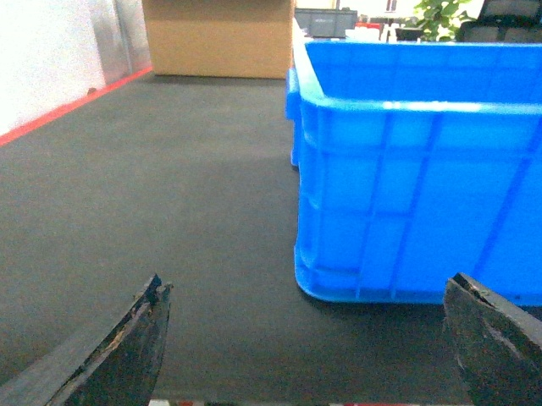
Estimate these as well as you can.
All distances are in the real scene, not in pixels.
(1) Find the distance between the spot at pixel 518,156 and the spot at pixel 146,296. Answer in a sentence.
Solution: Measured in 3D, the distance from the spot at pixel 518,156 to the spot at pixel 146,296 is 22.5 centimeters.
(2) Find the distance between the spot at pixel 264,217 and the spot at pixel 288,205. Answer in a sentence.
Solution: Measured in 3D, the distance from the spot at pixel 264,217 to the spot at pixel 288,205 is 4.1 centimeters.
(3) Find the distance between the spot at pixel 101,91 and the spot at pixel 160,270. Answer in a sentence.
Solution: Measured in 3D, the distance from the spot at pixel 101,91 to the spot at pixel 160,270 is 82.4 centimeters.
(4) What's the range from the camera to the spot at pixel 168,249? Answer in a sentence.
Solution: Along the camera's viewing axis, the spot at pixel 168,249 is 34.8 centimeters out.
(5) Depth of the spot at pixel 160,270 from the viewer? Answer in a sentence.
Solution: The range from the camera to the spot at pixel 160,270 is 32.1 centimeters.
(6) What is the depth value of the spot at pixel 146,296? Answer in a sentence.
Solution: The spot at pixel 146,296 lies at roughly 9.1 centimeters from the camera.
